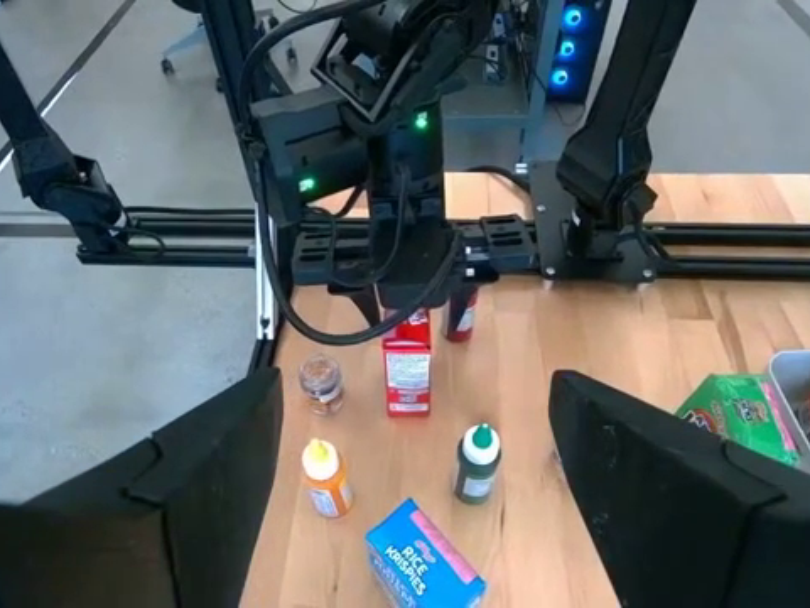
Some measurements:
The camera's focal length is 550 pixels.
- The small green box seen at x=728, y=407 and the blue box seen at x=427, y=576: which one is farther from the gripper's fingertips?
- The small green box.
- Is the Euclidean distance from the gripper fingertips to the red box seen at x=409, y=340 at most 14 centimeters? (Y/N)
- N.
